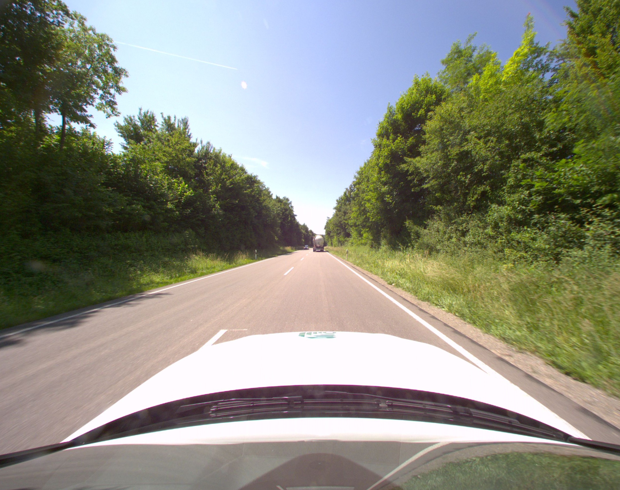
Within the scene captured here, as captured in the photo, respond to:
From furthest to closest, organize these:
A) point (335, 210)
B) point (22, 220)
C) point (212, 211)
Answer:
1. point (335, 210)
2. point (212, 211)
3. point (22, 220)

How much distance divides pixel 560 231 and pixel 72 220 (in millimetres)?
20125

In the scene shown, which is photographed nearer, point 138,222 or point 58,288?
point 58,288

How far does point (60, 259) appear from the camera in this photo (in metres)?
9.74

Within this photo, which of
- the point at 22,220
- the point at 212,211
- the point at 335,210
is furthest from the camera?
the point at 335,210

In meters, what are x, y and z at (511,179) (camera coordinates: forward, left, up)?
(9.09, -7.72, 2.49)

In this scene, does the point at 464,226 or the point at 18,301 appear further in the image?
the point at 464,226

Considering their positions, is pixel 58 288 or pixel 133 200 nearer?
pixel 58 288

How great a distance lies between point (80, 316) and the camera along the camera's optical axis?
5200 millimetres

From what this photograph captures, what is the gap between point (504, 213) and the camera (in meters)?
9.16

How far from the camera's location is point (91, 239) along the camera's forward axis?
11376 millimetres

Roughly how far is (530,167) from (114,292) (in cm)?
1578

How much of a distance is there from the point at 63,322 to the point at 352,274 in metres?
9.89

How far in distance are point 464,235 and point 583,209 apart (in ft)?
16.8

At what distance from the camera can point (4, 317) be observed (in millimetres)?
5381

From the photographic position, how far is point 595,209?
6743 millimetres

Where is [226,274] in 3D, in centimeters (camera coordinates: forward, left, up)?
(1253, 475, -166)

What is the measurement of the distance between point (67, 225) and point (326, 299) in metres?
13.2

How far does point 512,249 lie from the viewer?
865cm

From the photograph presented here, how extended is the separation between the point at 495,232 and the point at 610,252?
346 cm

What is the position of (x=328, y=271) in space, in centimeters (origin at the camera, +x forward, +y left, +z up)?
(1313, -78, -157)

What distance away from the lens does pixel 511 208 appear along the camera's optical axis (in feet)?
28.6

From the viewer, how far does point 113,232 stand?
13.9m
